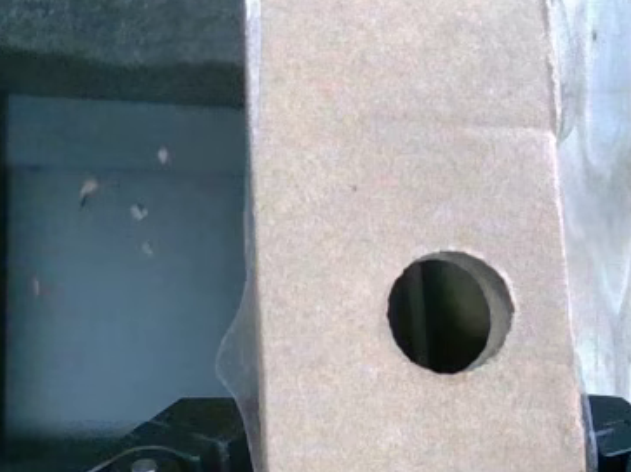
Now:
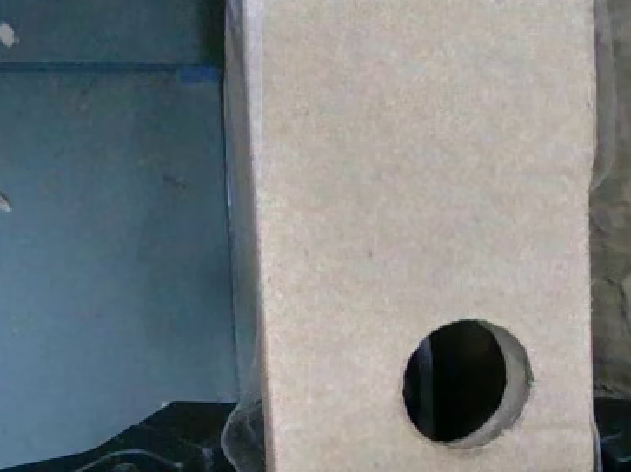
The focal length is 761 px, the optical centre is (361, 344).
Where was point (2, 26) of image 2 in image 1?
[161, 150]
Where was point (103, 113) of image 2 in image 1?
[213, 200]
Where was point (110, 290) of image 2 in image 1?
[206, 307]
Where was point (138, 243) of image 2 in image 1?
[226, 280]
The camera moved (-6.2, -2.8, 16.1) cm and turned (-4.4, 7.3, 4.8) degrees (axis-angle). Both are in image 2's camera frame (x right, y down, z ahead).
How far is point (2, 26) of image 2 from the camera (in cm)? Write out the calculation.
Same point in image 1: (161, 150)
Lens distortion: small
With the camera's turn undone = (161, 150) rotated by (4.4, -7.3, -4.8) degrees = (28, 99)
Parallax in y = 99 - 26 = 73 px
Pixels from centre = 99 - 344 = -245 px
Depth = (focal length * move down - pixels from centre * move ahead) / parallax = (761 * (-2.8) - (-245) * 16.1) / 73 = (-2130.8 - (-3944.5)) / 73 = 1813.7 / 73 = 24.8 cm
